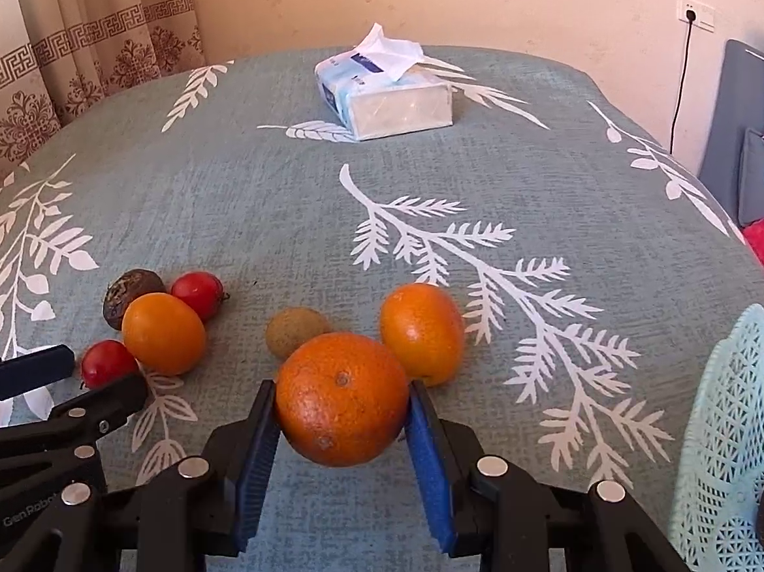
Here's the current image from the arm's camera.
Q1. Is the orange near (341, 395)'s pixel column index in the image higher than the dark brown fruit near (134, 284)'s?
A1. yes

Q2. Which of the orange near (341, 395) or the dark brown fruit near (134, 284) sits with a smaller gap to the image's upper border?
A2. the dark brown fruit

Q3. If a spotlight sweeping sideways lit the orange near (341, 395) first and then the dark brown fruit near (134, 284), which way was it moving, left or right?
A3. left

